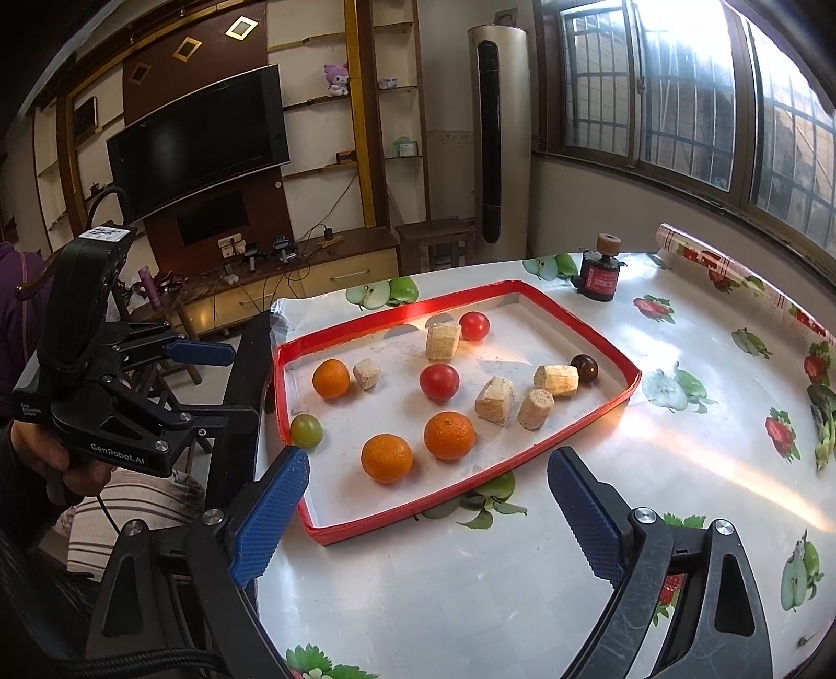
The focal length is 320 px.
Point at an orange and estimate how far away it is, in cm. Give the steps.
Location: (448, 432)
Opposite edges: (424, 435), (475, 435)
Apparent span = 475 − 424 = 51 px
Real span ≈ 3.6 cm
Depth = focal length × real span ÷ apparent span = 320 × 3.6 ÷ 51 = 22.6 cm
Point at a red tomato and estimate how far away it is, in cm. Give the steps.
Location: (439, 378)
Opposite edges: (425, 367), (453, 395)
Apparent span = √((453 − 425)² + (395 − 367)²) = 40 px
Real span ≈ 3.2 cm
Depth = focal length × real span ÷ apparent span = 320 × 3.2 ÷ 40 = 25.6 cm
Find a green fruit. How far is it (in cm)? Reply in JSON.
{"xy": [306, 430], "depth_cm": 23.4}
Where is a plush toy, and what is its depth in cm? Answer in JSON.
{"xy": [338, 90], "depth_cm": 137.9}
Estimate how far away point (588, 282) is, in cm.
39.9
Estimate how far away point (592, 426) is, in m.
0.244
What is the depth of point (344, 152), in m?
1.669
